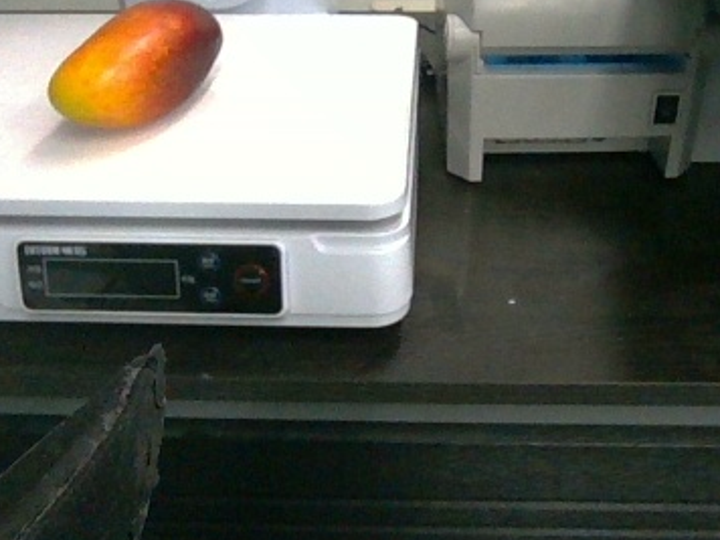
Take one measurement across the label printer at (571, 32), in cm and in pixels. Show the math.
True span ~ 16.9 cm
Opposite edges: (446, 38), (709, 26)
Span in the image = sqrt((709 - 446)**2 + (38 - 26)**2) = 263 px
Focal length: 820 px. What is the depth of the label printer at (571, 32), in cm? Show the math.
Depth = focal length * true span / span in the image = 820 * 16.9 / 263 = 52.7 cm
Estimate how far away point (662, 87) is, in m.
0.54
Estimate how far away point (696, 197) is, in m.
0.56
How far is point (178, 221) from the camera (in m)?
0.39
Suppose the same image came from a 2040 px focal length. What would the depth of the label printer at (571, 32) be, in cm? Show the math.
Depth = focal length * true span / span in the image = 2040 * 16.9 / 263 = 131.1 cm
